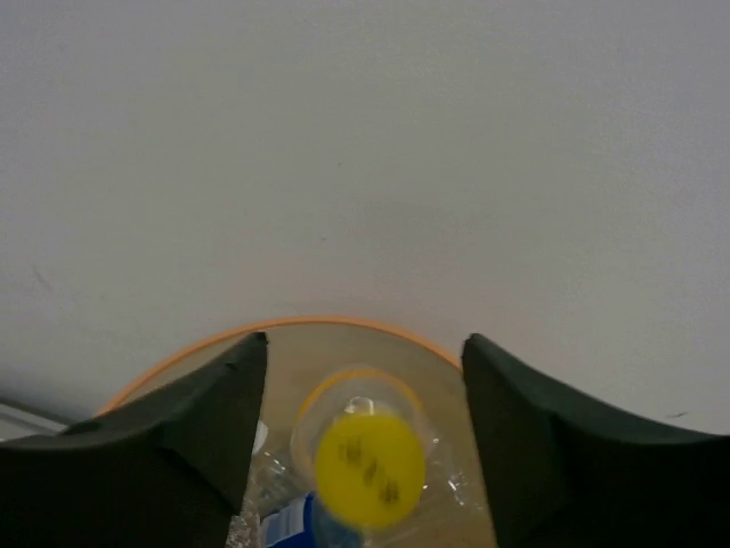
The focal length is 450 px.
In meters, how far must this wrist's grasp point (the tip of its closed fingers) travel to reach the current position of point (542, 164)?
0.148

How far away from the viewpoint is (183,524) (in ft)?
0.265

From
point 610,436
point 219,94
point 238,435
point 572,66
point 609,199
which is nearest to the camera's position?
point 610,436

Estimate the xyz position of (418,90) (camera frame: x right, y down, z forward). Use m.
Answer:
(0.023, -0.098, 0.233)

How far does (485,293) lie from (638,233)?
0.299 ft

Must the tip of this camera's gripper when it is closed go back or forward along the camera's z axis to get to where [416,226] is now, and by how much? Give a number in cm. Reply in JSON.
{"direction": "forward", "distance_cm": 12.5}

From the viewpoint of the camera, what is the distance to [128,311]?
1.361 ft

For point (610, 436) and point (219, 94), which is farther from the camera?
point (219, 94)

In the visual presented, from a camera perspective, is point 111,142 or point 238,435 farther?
point 111,142

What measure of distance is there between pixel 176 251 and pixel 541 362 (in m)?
0.284

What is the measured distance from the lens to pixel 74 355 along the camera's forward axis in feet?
1.608

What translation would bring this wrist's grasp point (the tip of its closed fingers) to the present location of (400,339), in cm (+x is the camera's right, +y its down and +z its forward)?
(2.1, 1.9, 15.3)

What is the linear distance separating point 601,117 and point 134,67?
0.896 feet

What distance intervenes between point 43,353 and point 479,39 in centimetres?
56.1

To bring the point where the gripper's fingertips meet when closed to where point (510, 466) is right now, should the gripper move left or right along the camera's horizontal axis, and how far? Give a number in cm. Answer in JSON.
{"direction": "right", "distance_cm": 3.4}

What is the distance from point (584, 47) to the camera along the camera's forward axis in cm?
20.0

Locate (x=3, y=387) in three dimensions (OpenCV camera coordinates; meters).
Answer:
(-0.495, 0.145, 0.595)

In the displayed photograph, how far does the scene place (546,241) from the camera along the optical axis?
0.832 ft

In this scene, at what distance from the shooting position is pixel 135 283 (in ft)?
1.281

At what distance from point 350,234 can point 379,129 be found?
0.234 ft

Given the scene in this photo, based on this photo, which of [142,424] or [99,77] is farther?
[99,77]

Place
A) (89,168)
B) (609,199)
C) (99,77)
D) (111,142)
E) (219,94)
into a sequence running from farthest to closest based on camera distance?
(89,168)
(111,142)
(99,77)
(219,94)
(609,199)

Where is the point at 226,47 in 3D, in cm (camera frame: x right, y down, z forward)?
(-8.3, -13.2, 25.2)

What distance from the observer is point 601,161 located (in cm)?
22.3

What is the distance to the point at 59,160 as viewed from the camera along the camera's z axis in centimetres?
34.2

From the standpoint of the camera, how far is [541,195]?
24.1 centimetres

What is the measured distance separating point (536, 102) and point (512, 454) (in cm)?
18.0
